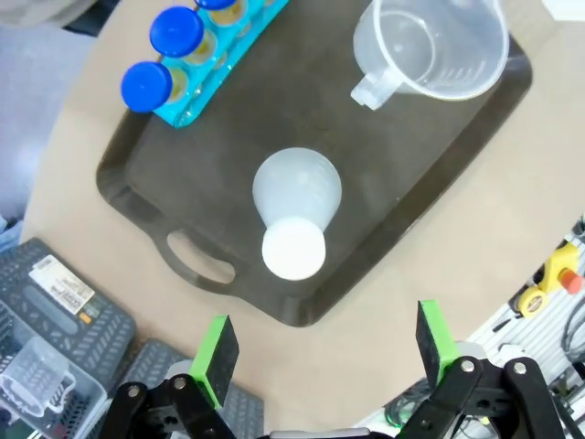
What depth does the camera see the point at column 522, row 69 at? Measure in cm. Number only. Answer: 25.2
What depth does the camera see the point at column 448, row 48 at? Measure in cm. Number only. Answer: 25.4
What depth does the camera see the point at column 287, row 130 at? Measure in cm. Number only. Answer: 30.4
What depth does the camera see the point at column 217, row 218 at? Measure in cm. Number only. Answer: 34.1
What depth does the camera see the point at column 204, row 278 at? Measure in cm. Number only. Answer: 33.8
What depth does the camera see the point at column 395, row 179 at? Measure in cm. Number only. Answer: 32.0
